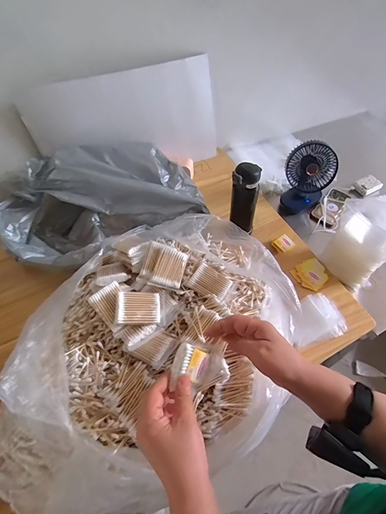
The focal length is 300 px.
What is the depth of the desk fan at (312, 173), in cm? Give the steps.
Endpoints: (308, 140), (307, 210)
Physical size ≈ 21.2 cm
Size in pixels = √((308 − 307)² + (210 − 140)²) = 70 px
Distance = focal length × physical size / size in pixels = 300 × 21.2 / 70 = 90.9 cm
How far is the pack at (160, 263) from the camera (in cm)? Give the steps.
Endpoints: (170, 245), (157, 286)
Physical size ≈ 8.2 cm
Size in pixels = √((170 − 157)² + (286 − 245)²) = 43 px
Distance = focal length × physical size / size in pixels = 300 × 8.2 / 43 = 57.2 cm
